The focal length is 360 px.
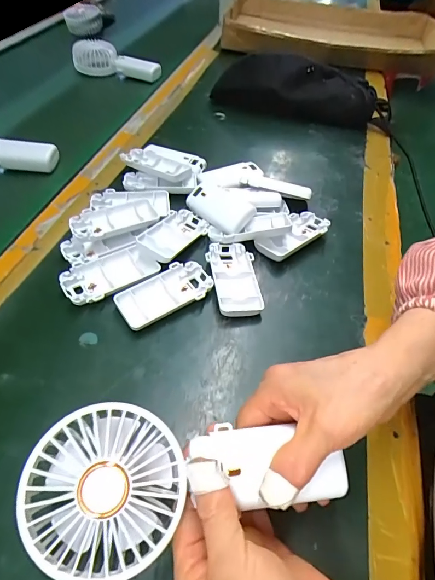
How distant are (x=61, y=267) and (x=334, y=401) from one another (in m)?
0.304

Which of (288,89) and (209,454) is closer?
(209,454)

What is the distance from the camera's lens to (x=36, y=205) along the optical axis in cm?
57.2

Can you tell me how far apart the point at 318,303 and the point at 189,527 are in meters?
0.243

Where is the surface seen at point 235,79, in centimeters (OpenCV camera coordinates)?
(3.1, -36.7, 62.9)

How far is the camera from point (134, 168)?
49.7 cm

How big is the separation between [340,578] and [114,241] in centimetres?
36.0

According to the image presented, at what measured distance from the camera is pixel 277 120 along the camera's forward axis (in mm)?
659

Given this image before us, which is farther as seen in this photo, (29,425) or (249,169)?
(249,169)

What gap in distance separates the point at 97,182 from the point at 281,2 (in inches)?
40.85

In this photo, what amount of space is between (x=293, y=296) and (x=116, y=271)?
18.7cm

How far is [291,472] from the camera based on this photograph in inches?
7.68

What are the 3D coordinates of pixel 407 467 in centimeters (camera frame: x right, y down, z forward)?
(14.4, 13.5, 27.5)

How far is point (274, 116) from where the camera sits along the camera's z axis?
0.655 metres

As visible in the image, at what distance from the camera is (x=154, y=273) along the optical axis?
37.4cm

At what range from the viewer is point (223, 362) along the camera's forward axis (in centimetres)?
32.7

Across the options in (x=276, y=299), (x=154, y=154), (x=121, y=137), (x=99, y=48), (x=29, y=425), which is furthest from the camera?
(x=99, y=48)

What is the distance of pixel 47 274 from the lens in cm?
37.8

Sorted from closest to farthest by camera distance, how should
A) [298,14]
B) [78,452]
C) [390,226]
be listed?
[78,452] < [390,226] < [298,14]

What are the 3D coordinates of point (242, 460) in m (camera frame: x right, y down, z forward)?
(0.015, 0.100, 0.213)

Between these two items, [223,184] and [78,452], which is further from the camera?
[223,184]

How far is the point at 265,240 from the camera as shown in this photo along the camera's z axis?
419 mm

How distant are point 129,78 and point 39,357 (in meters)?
0.697
